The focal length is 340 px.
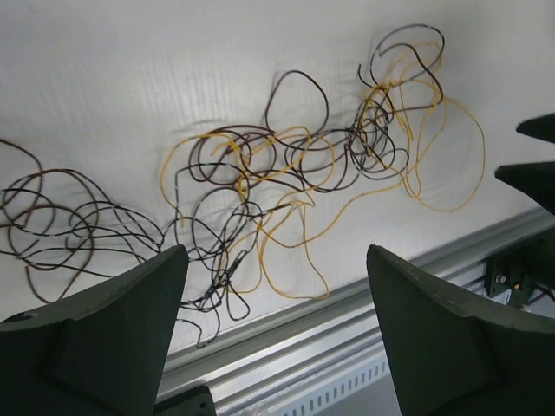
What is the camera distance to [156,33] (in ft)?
0.72

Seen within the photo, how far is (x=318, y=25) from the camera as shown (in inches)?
10.42

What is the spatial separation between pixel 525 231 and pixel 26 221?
60.0 centimetres

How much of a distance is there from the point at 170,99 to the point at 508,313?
0.23 metres

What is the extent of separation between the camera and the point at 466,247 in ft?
1.47

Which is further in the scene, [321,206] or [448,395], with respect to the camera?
[321,206]

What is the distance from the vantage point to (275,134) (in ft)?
0.91

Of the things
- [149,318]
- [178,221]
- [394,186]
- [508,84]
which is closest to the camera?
[149,318]

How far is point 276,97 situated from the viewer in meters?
0.27

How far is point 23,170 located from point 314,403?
37.7 centimetres

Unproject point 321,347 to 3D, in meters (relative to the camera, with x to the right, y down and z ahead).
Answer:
(0.047, 0.149, 0.378)

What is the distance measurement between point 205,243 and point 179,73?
13.0 centimetres

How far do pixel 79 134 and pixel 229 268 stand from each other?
152mm

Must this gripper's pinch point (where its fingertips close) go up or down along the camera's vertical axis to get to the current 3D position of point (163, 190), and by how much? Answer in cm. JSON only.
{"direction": "up", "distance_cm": 3.4}

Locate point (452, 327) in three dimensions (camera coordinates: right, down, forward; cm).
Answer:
(3.9, 2.6, 7.6)

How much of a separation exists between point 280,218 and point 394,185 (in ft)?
0.43

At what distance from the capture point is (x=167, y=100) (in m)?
0.23

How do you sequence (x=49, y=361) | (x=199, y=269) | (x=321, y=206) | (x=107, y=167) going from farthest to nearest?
(x=321, y=206)
(x=199, y=269)
(x=107, y=167)
(x=49, y=361)

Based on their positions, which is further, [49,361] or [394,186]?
[394,186]

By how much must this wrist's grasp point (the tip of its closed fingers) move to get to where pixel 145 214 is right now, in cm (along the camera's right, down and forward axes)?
(-9.7, -1.6, 10.1)

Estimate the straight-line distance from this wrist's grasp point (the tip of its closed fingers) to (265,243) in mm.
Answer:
156

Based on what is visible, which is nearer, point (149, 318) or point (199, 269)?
point (149, 318)

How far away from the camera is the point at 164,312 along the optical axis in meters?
0.12

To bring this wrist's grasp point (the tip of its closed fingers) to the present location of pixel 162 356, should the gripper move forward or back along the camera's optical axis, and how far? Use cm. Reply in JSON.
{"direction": "back", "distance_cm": 3.1}

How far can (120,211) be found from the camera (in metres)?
0.24

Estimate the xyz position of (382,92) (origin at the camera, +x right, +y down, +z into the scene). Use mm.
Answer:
(95, -111, 311)

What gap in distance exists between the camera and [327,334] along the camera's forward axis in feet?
1.24
